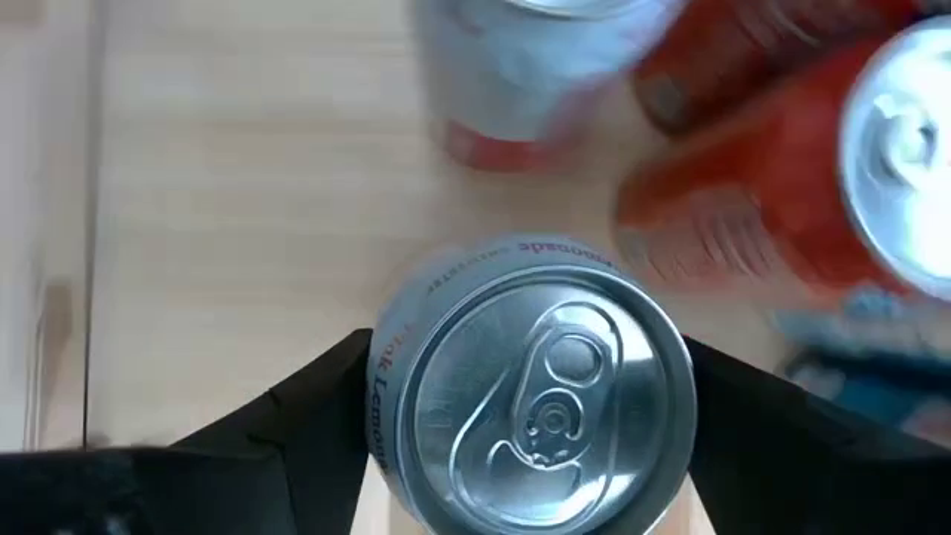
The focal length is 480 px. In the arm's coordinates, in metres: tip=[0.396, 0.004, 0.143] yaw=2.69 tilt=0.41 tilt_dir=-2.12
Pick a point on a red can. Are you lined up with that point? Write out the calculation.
Red can: pixel (737, 42)
Where the gripper would land: (531, 348)
Offset right in the picture ≈ 0.067 m
Offset up in the picture ≈ 0.089 m
Picture right, in the arm's axes = (cos(yaw), sin(yaw)) = (cos(2.69), sin(2.69)) = (-0.900, 0.436)
Picture up, in the arm's axes = (-sin(yaw), cos(yaw)) = (-0.436, -0.900)
Move = offset right * picture right + offset up * picture up = 0.067 * (-0.900, 0.436) + 0.089 * (-0.436, -0.900) = (-0.099, -0.051) m
New position = tip + move = (0.396, 0.004) + (-0.099, -0.051) = (0.297, -0.047) m
Distance to move = sqrt((-0.099)^2 + (-0.051)^2) = 0.111 m
Lined up (within 0.02 m)? 0.111 >= 0.02, so no
